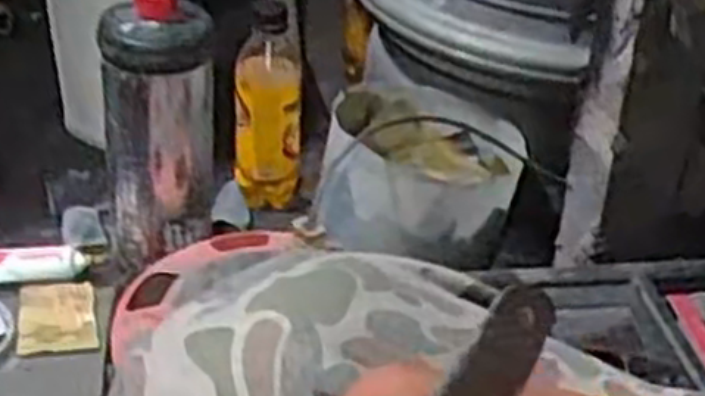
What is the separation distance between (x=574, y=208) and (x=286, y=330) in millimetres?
486

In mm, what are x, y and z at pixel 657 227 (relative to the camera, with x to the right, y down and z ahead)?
(192, 19, 714)

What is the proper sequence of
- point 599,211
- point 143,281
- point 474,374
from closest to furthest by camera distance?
1. point 474,374
2. point 599,211
3. point 143,281

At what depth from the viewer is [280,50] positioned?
0.951m

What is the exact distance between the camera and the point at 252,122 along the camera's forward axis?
0.933 m

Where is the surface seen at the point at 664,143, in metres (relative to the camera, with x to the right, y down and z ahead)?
(0.187, -0.033, 0.679)

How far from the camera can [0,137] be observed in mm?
1089

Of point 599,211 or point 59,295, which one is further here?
point 59,295

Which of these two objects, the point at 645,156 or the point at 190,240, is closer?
the point at 645,156

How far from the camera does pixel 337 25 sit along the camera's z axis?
1163 mm

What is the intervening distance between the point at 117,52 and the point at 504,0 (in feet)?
0.925

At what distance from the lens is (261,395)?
278 mm

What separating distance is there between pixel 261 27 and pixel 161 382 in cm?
64.7

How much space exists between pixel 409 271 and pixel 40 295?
59.9 cm

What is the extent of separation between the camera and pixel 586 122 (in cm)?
70.6

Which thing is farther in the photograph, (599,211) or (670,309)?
(599,211)

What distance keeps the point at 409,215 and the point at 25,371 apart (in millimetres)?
298

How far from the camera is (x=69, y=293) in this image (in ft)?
2.855

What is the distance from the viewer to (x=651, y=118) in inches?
26.22

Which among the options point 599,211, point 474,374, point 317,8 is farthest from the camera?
point 317,8

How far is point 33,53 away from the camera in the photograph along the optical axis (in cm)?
112.3

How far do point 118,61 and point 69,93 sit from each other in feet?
0.994

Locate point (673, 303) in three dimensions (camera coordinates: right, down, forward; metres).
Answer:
(0.179, 0.059, 0.631)
